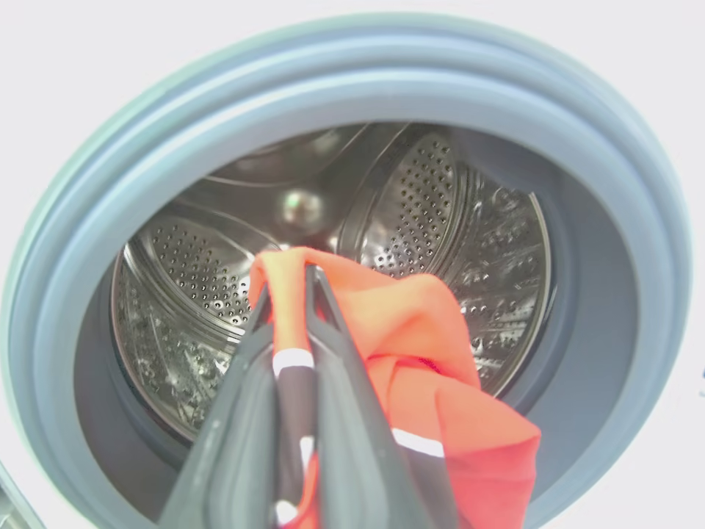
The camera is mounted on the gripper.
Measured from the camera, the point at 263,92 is 11.1 cm away.
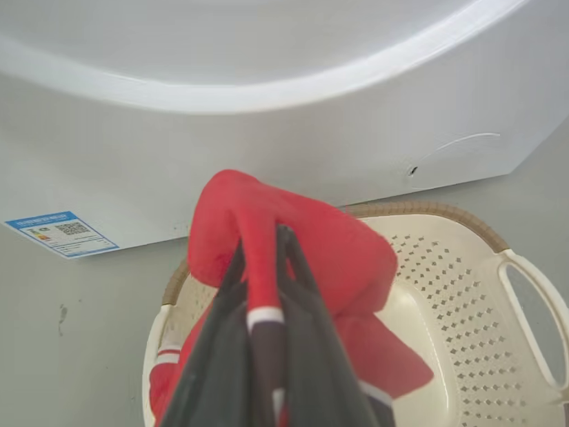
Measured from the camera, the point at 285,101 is 27.3 cm away.
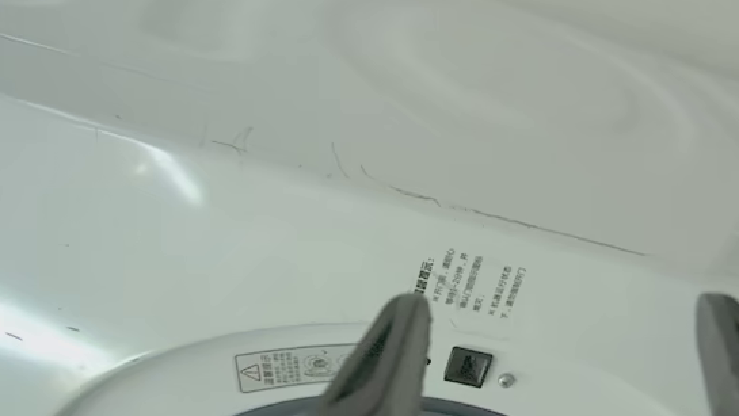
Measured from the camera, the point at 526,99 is 45.1 cm away.
